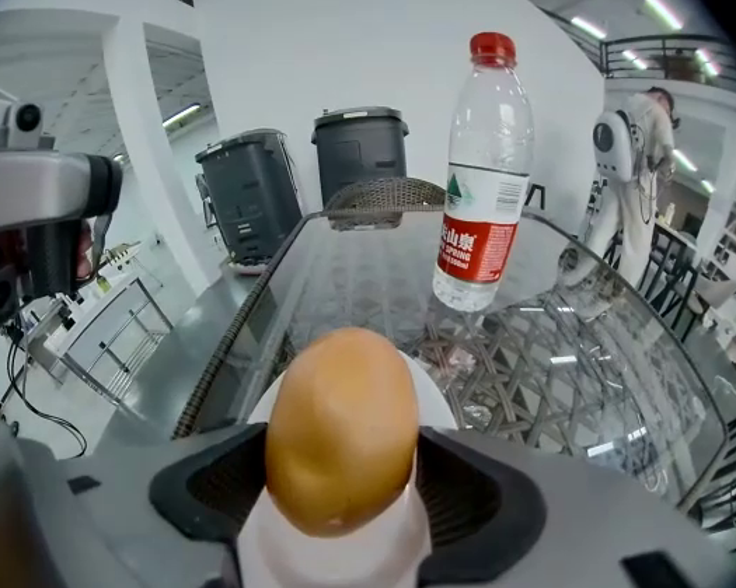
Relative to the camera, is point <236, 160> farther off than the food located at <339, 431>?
yes
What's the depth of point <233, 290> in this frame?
I'd estimate 137 centimetres.
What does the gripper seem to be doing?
Grasping an egg-shaped object
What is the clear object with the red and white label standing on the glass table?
A plastic water bottle
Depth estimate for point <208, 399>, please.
The camera is 13 centimetres from point <208, 399>.
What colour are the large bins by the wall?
Dark grey
